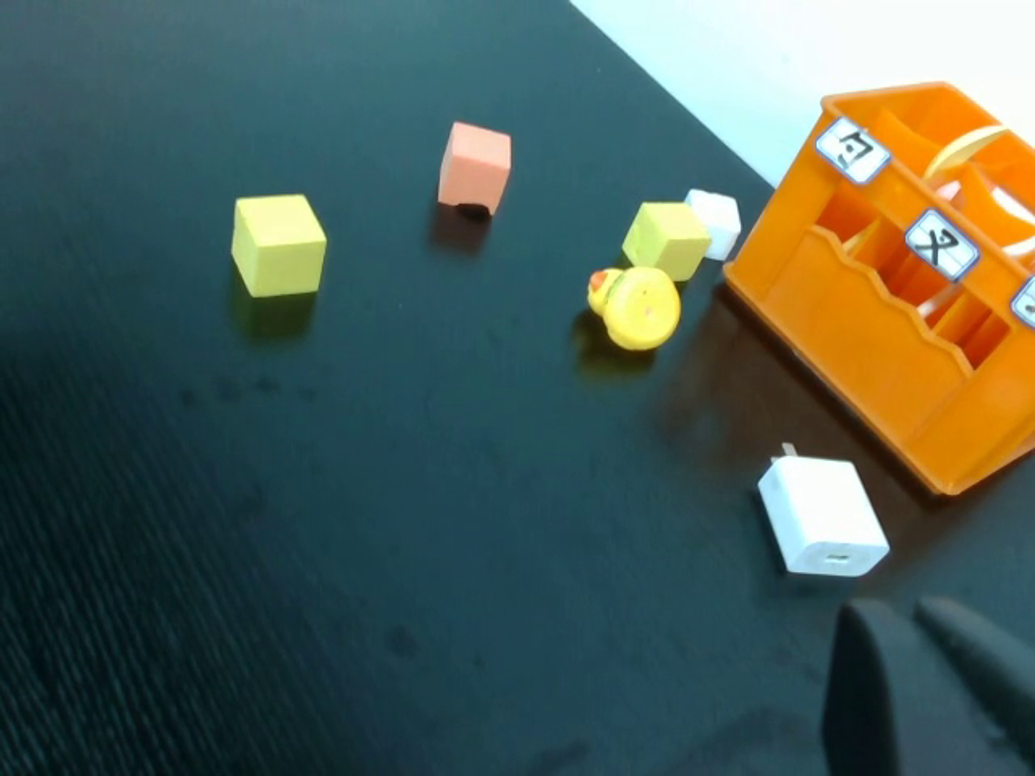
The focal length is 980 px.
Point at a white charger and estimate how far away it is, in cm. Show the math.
Position in the image: (822, 514)
Endpoints: (802, 456), (843, 577)
Size in pixels = √((843 - 802)² + (577 - 456)²) = 128 px
Actual size ≈ 6.4 cm
Distance from the camera = focal length · actual size / size in pixels = 980 · 6.4 / 128 = 49.0 cm
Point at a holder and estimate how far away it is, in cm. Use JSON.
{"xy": [904, 340], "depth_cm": 55.2}
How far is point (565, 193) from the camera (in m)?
0.64
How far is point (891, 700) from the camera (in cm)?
9.2
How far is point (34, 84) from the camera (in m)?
0.55
